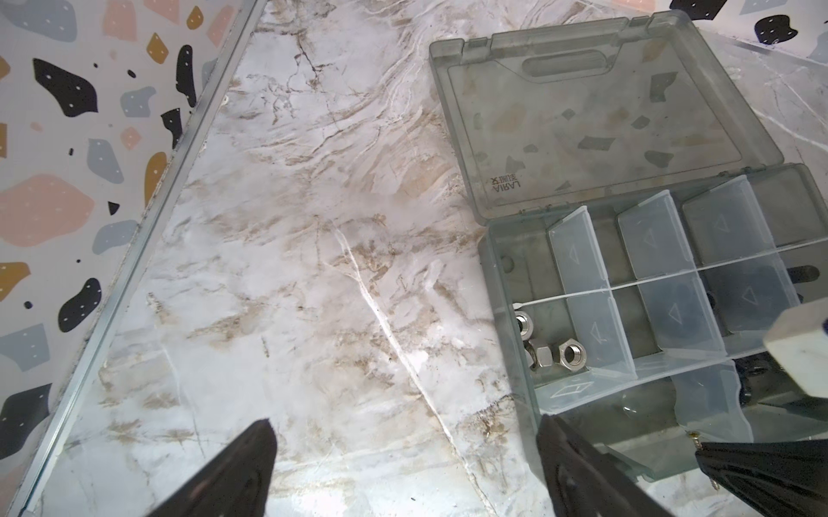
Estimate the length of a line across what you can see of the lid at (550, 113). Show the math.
Physical span ≈ 29.8 cm
Opposite edges: (451, 134), (729, 77)
Span in pixels = √((729 − 451)² + (134 − 77)²) = 284 px
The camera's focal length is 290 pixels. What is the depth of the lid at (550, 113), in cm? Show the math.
Depth = focal length × physical span ÷ span in pixels = 290 × 29.8 ÷ 284 = 30.4 cm
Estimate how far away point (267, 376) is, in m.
0.248
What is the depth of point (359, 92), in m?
0.304
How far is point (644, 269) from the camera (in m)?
0.267
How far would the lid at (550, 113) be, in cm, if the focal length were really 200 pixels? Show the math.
Depth = focal length × physical span ÷ span in pixels = 200 × 29.8 ÷ 284 = 21.0 cm
